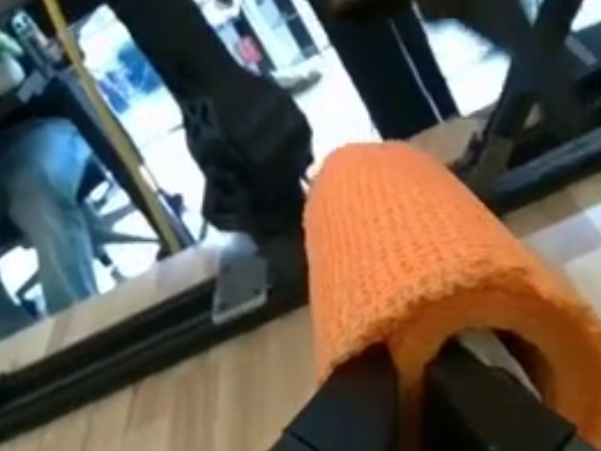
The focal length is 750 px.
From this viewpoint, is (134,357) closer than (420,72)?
Yes

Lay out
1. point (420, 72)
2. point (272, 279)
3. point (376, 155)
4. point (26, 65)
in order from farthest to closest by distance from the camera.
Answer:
point (26, 65)
point (420, 72)
point (272, 279)
point (376, 155)

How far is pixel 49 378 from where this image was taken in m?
0.692

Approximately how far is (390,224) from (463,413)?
0.160ft

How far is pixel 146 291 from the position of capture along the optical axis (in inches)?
29.14

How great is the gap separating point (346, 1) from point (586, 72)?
16.90 inches

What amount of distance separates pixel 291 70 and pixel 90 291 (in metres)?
1.715

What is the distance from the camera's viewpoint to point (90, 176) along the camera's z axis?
2.469 metres

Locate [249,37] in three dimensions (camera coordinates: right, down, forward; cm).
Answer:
(-23.1, -86.8, 350.4)

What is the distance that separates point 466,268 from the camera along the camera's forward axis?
10.0 cm

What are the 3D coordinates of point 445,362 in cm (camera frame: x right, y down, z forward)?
(1.9, 1.8, 9.7)

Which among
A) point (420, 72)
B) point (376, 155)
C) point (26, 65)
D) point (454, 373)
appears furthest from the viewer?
point (26, 65)

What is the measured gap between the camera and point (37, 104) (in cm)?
230.4

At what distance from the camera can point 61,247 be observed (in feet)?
7.266

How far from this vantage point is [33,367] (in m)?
0.706

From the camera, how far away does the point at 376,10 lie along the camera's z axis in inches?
10.11

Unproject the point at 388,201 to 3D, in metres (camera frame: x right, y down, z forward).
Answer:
(0.016, -0.004, 0.135)

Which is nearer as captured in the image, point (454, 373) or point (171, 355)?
point (454, 373)

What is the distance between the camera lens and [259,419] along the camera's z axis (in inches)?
20.46

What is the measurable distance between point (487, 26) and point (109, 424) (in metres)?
0.484

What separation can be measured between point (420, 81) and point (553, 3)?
0.475 m
